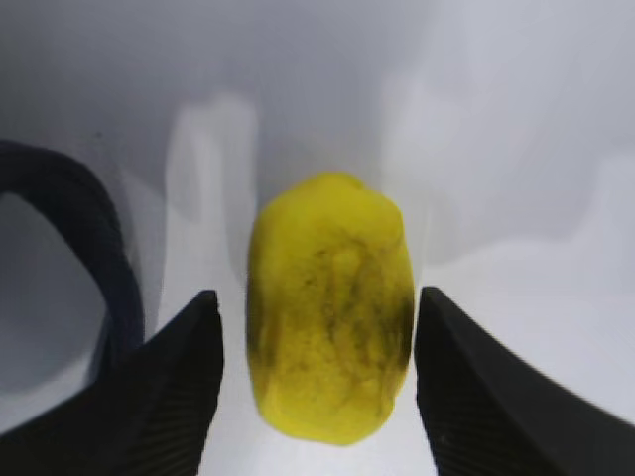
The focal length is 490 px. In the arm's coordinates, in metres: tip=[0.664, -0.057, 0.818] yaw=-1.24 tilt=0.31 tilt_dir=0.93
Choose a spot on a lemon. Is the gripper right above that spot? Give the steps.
Lemon: pixel (330, 307)
Where the gripper would land: (315, 322)
Offset right in the image ≈ 0.005 m
Offset up in the image ≈ 0.009 m
Image right, in the arm's axes = (cos(yaw), sin(yaw)) = (cos(-1.24), sin(-1.24)) = (0.325, -0.946)
Image up, in the arm's axes = (-sin(yaw), cos(yaw)) = (0.946, 0.325)
Move = offset right × image right + offset up × image up = 0.005 × (0.325, -0.946) + 0.009 × (0.946, 0.325) = (0.010, -0.002) m
Goal = tip + move = (0.664, -0.057) + (0.010, -0.002) = (0.674, -0.059) m
Distance to move = √(0.010² + (-0.002)²) = 0.010 m
Lined up (within 0.02 m)? 0.010 < 0.02, so yes
